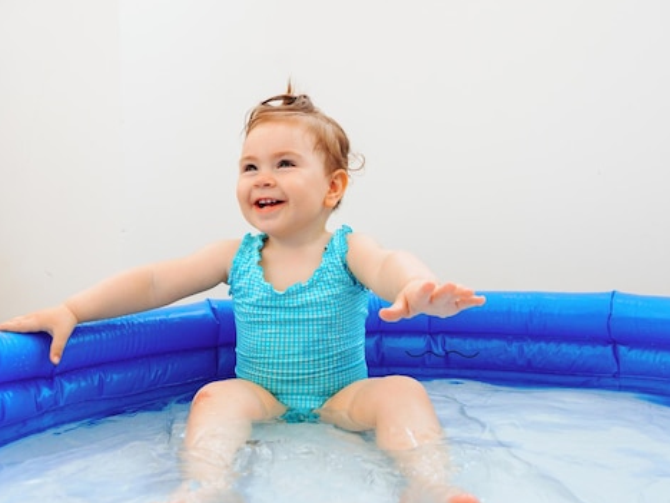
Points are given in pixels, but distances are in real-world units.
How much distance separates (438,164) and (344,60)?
0.37 m

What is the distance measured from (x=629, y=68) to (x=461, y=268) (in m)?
0.57

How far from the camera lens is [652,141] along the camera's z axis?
157 centimetres

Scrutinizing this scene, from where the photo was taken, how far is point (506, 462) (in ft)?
3.02

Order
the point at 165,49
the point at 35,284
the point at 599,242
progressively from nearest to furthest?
the point at 599,242
the point at 165,49
the point at 35,284

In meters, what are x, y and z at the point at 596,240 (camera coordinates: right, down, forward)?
(0.58, -0.02, 1.62)

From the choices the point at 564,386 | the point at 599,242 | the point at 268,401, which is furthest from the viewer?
the point at 599,242

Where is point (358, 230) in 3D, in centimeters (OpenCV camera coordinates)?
(6, -5, 185)

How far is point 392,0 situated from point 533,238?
686 mm

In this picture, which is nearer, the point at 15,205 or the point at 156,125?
the point at 156,125

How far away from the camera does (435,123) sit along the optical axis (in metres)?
1.77

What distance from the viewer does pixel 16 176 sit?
2.33 meters

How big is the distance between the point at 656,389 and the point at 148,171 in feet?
4.30

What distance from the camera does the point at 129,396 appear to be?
3.96 ft

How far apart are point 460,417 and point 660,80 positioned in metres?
0.90

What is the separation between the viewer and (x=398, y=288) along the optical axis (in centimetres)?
100

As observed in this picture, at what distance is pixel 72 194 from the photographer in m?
2.07

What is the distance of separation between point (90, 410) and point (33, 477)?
0.89 ft

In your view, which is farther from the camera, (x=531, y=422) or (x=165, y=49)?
(x=165, y=49)

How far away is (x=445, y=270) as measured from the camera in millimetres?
1754

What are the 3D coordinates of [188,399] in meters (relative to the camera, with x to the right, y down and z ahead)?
(-0.26, 0.26, 1.26)

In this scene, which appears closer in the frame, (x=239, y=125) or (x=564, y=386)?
(x=564, y=386)

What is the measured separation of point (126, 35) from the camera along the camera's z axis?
187cm
